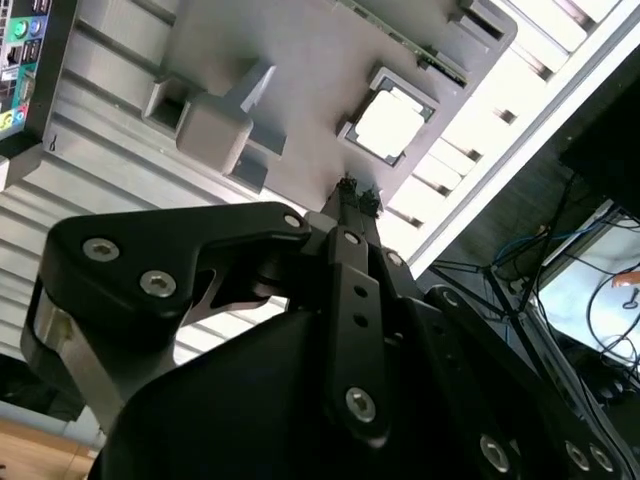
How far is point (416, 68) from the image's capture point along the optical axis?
29.8 cm

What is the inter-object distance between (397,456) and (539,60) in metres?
0.331

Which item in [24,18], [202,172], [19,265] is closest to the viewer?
[24,18]

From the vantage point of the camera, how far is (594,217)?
105.8 cm

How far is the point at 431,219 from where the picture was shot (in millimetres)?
376

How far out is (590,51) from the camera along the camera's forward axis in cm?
29.6

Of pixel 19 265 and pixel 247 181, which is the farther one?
pixel 19 265

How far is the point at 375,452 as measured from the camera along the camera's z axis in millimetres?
60

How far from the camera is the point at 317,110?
0.317 meters

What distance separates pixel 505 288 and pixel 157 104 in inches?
57.21

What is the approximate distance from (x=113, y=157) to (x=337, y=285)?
32.6cm

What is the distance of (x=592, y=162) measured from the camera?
1097 millimetres

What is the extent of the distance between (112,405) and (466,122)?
329 mm

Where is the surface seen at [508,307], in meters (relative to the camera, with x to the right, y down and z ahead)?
(0.544, 0.198, 1.128)

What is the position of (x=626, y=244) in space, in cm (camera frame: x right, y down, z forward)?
(94.8, 1.9, 120.6)

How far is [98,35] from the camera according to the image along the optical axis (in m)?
0.297

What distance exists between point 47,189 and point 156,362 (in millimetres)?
375

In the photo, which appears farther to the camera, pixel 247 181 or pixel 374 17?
pixel 247 181

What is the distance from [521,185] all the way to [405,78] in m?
1.144

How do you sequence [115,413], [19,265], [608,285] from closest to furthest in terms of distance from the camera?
[115,413]
[19,265]
[608,285]

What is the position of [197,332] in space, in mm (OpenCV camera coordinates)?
(-141, 110, 462)

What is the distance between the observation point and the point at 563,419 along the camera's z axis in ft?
0.284

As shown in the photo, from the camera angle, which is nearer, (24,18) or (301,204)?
(24,18)
